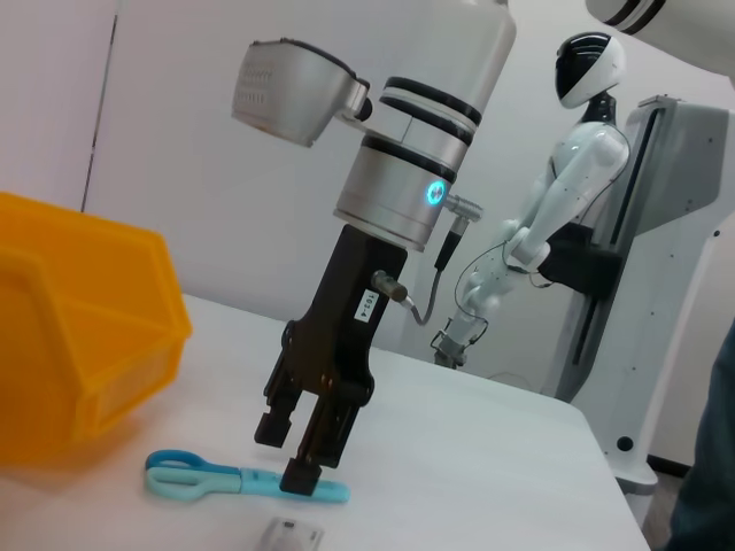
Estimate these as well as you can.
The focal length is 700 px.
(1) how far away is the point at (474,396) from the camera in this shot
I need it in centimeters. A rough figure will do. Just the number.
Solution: 69
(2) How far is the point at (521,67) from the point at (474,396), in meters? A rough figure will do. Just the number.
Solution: 1.86
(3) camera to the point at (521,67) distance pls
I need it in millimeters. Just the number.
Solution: 2306
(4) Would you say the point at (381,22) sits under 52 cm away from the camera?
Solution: No
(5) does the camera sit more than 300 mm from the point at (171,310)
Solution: Yes
